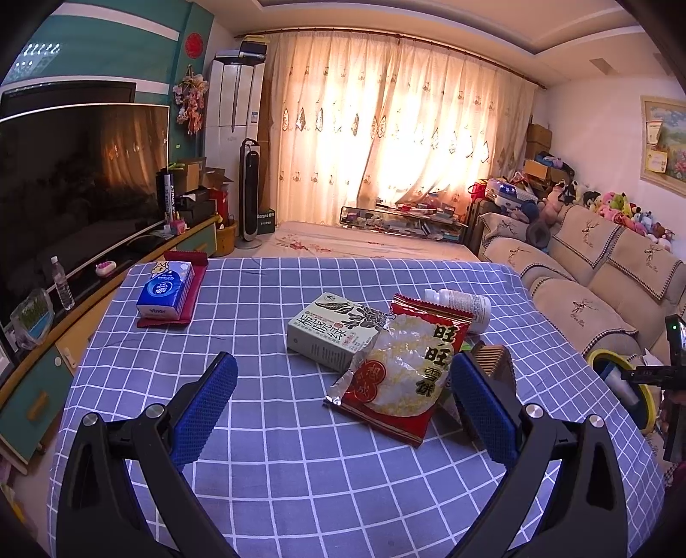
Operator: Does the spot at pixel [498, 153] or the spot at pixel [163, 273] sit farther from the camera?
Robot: spot at pixel [498, 153]
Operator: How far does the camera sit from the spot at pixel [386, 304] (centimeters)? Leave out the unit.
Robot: 33.4
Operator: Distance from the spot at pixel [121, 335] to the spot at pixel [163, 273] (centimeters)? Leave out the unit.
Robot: 9.2
